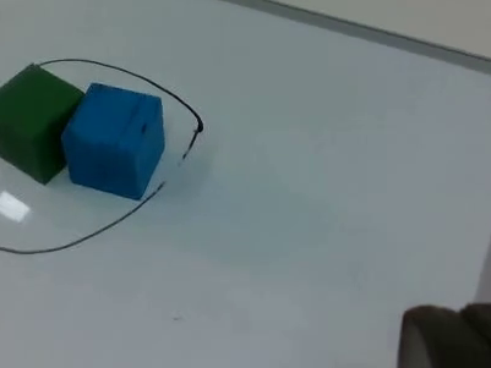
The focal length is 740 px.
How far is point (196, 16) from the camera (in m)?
0.597
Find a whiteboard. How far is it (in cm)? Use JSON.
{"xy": [344, 182], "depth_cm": 48.3}
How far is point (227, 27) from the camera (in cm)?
58.7
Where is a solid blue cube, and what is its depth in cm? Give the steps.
Pixel: (113, 137)
Edges: (99, 190), (127, 91)
Size in the image = √((127 - 99)² + (190 - 91)²) = 103 px
Actual size ≈ 6.6 cm
Distance = focal length · actual size / size in the image = 740 · 6.6 / 103 = 47.4 cm
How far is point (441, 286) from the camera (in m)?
0.432
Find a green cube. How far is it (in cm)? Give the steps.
Pixel: (26, 115)
Edges: (6, 159), (58, 78)
Size in the image = √((58 - 6)² + (159 - 78)²) = 96 px
Actual size ≈ 6.4 cm
Distance = focal length · actual size / size in the image = 740 · 6.4 / 96 = 49.3 cm
